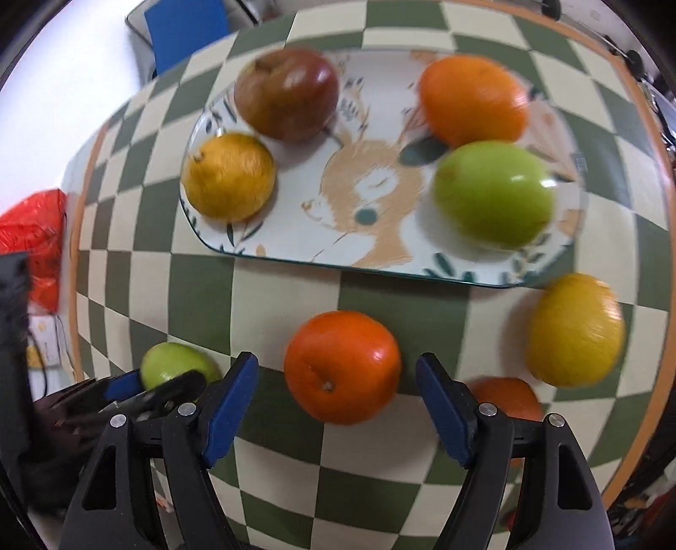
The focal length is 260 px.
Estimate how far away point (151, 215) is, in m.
0.211
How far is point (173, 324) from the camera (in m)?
0.201
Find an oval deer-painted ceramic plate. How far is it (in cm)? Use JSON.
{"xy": [368, 203], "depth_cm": 14.5}
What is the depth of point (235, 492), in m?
0.191
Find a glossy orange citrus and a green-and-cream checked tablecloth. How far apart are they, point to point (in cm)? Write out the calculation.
Glossy orange citrus: at (342, 366), depth ~ 11.2 cm
Green-and-cream checked tablecloth: at (203, 296), depth ~ 18.9 cm
Offset in the image plane ~ 11.2 cm
Depth offset = 18.9 - 11.2 = 7.7 cm
Total distance = sqrt(offset in the image plane**2 + depth offset**2) = sqrt(11.2**2 + 7.7**2) = 13.6 cm
